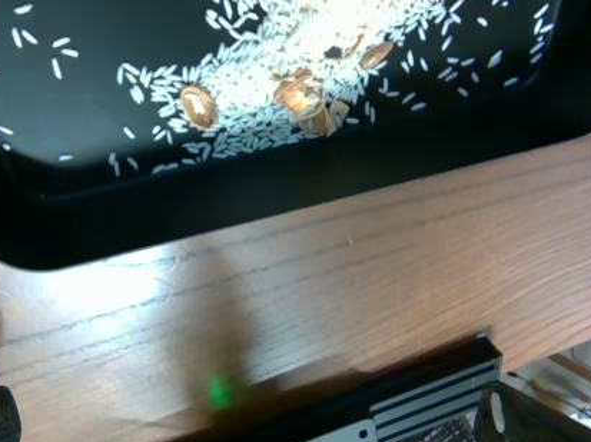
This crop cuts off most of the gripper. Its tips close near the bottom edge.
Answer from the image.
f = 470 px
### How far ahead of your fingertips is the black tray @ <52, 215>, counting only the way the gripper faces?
Roughly 11.5 centimeters

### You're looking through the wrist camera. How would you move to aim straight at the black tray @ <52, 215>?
Left 8.0 centimeters and up 0.5 centimeters

